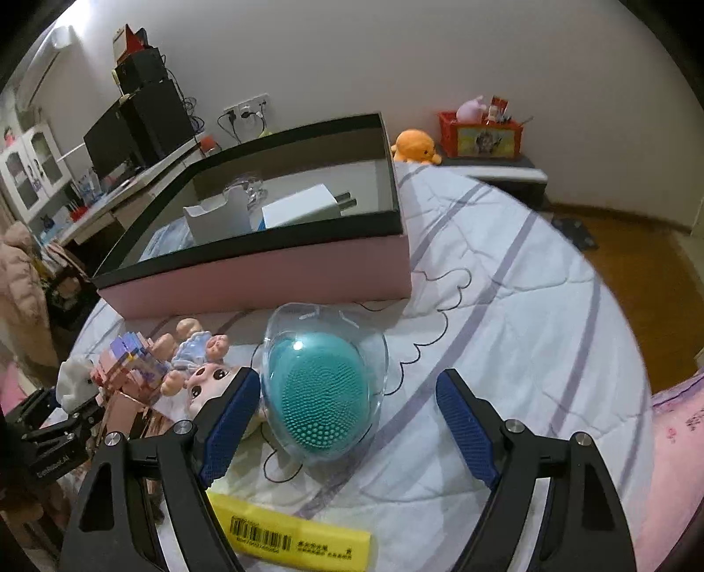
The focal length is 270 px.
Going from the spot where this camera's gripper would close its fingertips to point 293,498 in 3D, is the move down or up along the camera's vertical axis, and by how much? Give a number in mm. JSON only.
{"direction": "down", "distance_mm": 53}

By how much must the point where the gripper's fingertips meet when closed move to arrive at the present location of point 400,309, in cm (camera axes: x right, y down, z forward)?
(2.9, -3.2, 2.3)

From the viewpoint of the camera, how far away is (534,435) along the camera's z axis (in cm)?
6.2

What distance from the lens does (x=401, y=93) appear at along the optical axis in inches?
35.26

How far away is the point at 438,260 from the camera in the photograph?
6.62 inches

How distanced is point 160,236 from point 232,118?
1181mm

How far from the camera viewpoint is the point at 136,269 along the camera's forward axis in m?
0.156

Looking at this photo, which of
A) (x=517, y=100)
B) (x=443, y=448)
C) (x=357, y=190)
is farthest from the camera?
(x=517, y=100)

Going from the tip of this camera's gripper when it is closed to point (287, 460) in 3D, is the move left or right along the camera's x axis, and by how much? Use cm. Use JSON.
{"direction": "left", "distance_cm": 2.9}

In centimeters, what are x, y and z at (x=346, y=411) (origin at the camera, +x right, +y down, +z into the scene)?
(0.0, 4.2, 9.9)

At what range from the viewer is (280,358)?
0.107 metres

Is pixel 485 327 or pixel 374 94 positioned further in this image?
pixel 374 94

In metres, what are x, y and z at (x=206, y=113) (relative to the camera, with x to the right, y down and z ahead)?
(-0.697, -0.940, 0.976)

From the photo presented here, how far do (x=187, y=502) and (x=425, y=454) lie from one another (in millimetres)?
94

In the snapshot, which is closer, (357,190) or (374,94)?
(357,190)

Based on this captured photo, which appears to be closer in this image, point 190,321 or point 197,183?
point 190,321

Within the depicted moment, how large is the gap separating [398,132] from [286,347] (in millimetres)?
1257

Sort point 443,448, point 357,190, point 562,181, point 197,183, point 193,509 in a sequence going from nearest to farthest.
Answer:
point 193,509, point 443,448, point 357,190, point 197,183, point 562,181

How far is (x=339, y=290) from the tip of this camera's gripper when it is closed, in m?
0.051

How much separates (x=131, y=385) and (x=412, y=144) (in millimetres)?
1005

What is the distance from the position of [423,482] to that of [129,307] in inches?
10.43

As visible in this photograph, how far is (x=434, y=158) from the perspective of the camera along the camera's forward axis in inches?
34.74

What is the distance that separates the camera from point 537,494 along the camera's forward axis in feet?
0.236

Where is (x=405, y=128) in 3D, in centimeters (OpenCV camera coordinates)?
(26.6, -78.6, 102.8)

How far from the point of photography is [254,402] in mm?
105

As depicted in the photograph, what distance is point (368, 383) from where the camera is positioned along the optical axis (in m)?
0.111

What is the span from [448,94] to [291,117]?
71.4 centimetres
